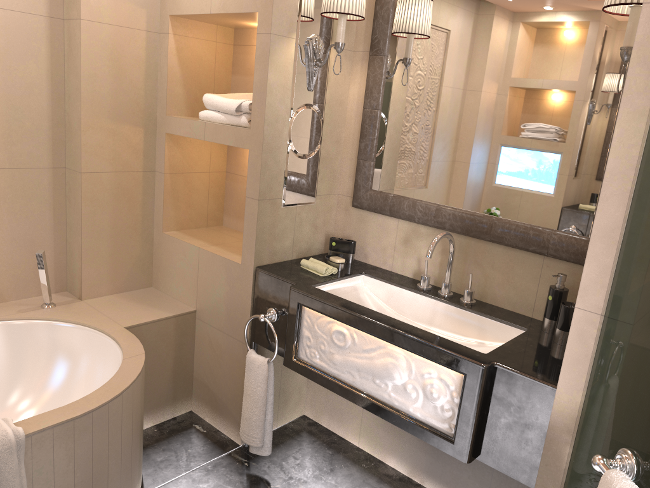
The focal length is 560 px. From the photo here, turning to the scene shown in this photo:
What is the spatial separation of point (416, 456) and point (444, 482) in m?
0.15

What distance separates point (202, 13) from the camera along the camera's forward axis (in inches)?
93.6

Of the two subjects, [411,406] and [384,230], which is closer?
[411,406]

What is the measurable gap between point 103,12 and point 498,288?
1.99 metres

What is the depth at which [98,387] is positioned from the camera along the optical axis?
90.4 inches

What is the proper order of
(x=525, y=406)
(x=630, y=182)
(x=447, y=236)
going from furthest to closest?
(x=447, y=236) → (x=525, y=406) → (x=630, y=182)

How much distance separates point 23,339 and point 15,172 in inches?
28.2

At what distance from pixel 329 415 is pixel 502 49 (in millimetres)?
1805

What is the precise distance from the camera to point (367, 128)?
8.01 ft

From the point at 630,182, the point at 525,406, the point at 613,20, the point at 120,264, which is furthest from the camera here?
the point at 120,264

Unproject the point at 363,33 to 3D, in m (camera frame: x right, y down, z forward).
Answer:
(0.17, -0.91, 2.45)

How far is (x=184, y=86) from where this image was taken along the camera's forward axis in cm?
268

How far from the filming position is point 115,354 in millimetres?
2251

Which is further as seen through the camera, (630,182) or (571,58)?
(571,58)

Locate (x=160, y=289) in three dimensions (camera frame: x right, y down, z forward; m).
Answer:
(-0.84, 0.23, 2.86)

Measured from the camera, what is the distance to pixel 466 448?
1715mm

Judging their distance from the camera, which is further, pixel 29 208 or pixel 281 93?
pixel 29 208

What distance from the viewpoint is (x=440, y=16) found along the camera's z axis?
7.13 ft

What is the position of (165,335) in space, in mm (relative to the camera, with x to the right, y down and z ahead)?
(-729, 419, 2569)

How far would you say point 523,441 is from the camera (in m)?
1.64

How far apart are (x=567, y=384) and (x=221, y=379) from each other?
66.9 inches

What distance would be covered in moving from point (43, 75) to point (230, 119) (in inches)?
32.6

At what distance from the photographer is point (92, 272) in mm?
2641
